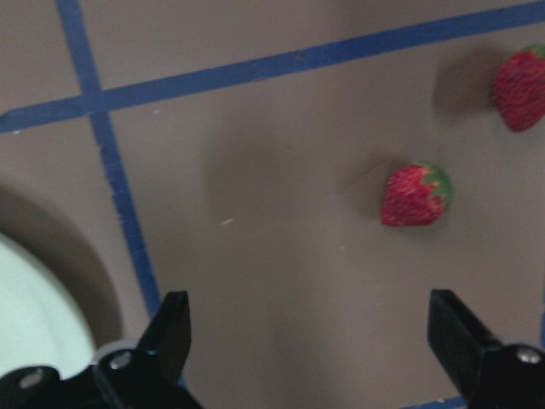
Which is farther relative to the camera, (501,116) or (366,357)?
(366,357)

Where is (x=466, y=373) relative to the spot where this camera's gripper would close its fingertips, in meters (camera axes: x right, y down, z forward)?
(0.042, 0.010, -0.046)

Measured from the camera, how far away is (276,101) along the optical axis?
0.641ft

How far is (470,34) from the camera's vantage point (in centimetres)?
19.3

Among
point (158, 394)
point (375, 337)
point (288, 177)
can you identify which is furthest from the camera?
point (375, 337)

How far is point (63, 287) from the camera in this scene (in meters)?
0.200

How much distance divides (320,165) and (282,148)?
0.073ft

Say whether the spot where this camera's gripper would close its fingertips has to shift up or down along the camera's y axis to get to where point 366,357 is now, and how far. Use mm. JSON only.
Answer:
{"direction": "down", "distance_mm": 58}

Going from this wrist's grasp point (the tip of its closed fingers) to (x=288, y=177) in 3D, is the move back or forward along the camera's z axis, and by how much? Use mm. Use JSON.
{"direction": "forward", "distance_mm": 49}

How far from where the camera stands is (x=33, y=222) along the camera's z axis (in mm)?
204

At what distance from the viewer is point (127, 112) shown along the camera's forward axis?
191mm

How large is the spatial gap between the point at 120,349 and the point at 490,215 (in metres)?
0.204

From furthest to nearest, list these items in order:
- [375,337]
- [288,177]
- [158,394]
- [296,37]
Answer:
1. [375,337]
2. [288,177]
3. [296,37]
4. [158,394]

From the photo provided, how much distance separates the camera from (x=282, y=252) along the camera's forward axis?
0.222 meters

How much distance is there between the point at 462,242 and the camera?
0.230 metres

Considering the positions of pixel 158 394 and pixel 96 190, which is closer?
pixel 158 394

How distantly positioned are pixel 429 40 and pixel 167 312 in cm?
17.0

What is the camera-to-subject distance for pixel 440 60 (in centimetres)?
19.6

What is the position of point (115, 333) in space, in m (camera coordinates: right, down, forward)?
(-0.094, 0.075, 0.228)

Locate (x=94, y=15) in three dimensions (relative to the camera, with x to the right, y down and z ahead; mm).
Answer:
(-82, -84, 177)

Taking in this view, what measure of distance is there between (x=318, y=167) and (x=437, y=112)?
0.066 metres

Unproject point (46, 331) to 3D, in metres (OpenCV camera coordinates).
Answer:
(-0.125, 0.069, 0.214)

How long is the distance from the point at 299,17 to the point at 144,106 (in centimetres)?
8.4

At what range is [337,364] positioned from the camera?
25.0 cm

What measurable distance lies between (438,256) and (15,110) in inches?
9.17

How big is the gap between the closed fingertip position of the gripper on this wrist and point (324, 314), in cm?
8.4

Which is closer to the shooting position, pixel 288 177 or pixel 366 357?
pixel 288 177
